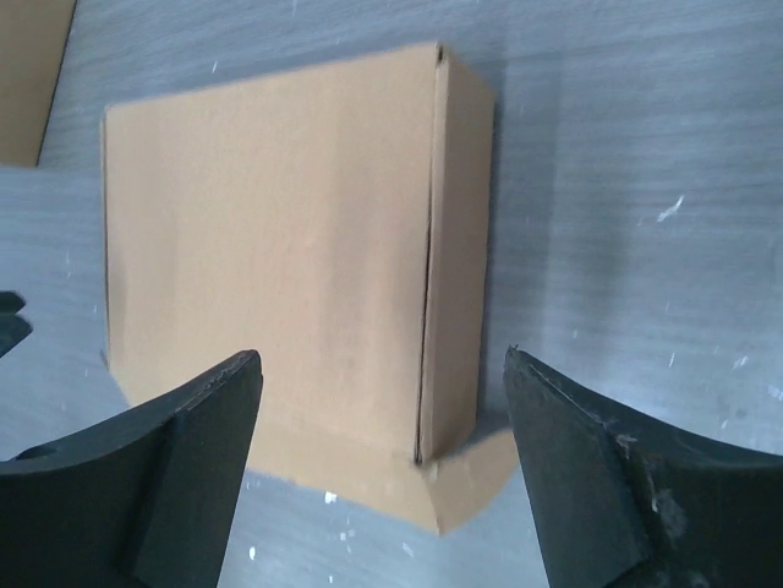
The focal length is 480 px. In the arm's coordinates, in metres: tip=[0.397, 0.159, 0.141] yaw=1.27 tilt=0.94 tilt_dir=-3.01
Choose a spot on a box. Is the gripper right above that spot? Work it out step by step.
Box: pixel (297, 213)
Where the gripper would land: (500, 321)
Gap right in the picture ≈ -0.085 m
Gap up in the picture ≈ 0.056 m
Picture right, in the arm's axes = (cos(yaw), sin(yaw)) = (cos(1.27), sin(1.27)) = (0.296, 0.955)
Picture up, in the arm's axes = (-sin(yaw), cos(yaw)) = (-0.955, 0.296)
Move = gap right * picture right + gap up * picture up = -0.085 * (0.296, 0.955) + 0.056 * (-0.955, 0.296) = (-0.079, -0.065) m
Target = tip + move = (0.397, 0.159) + (-0.079, -0.065) = (0.318, 0.094) m
Distance to move = sqrt((-0.079)^2 + (-0.065)^2) = 0.102 m
Lined up (within 0.02 m)? 0.102 >= 0.02, so no
